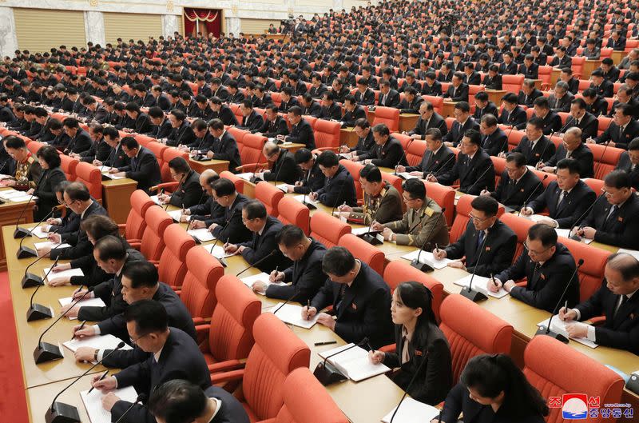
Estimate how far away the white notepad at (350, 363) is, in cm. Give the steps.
Opposite edges: (319, 354), (389, 369)
True size parallel to the image plane ≈ 32.5 cm
Size in the image = √((389 - 319)² + (369 - 354)²) = 72 px
Focal length ≈ 520 px
Distance = focal length · true size / size in the image = 520 · 32.5 / 72 = 234.7 cm
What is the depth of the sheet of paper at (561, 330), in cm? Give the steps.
Opposite edges: (537, 324), (597, 344)
True size parallel to the image plane ≈ 31.5 cm
Size in the image = √((597 - 537)² + (344 - 324)²) = 63 px
Distance = focal length · true size / size in the image = 520 · 31.5 / 63 = 260.0 cm
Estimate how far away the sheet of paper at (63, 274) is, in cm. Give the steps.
Opposite edges: (44, 279), (82, 271)
True size parallel to the image plane ≈ 24.4 cm
Size in the image = √((82 - 44)² + (279 - 271)²) = 39 px
Distance = focal length · true size / size in the image = 520 · 24.4 / 39 = 325.3 cm
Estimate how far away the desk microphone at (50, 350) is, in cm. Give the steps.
Opposite edges: (73, 297), (41, 363)
True size parallel to the image plane ≈ 33.9 cm
Size in the image = √((73 - 41)² + (363 - 297)²) = 73 px
Distance = focal length · true size / size in the image = 520 · 33.9 / 73 = 241.5 cm
